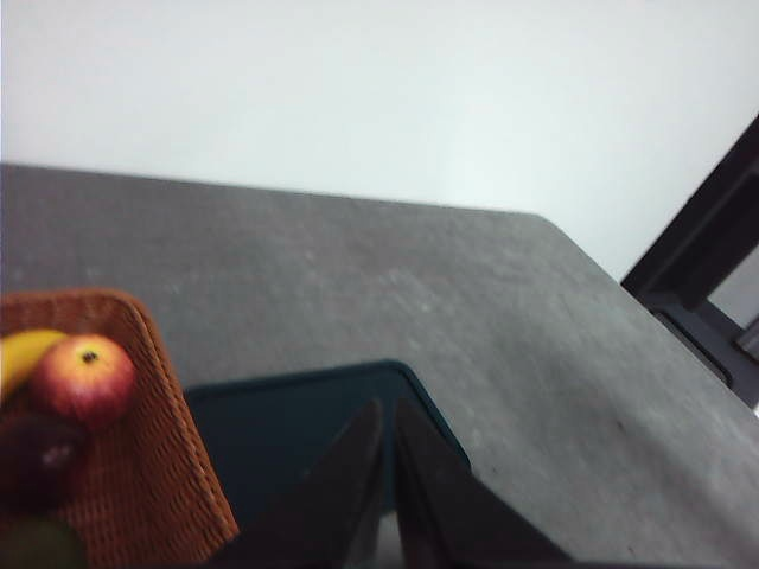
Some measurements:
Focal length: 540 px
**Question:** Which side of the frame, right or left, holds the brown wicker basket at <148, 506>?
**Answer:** left

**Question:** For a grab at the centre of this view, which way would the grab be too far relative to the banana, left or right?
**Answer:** right

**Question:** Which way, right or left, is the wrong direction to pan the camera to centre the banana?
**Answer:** right

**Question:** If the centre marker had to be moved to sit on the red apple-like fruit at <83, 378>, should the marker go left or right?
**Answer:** left

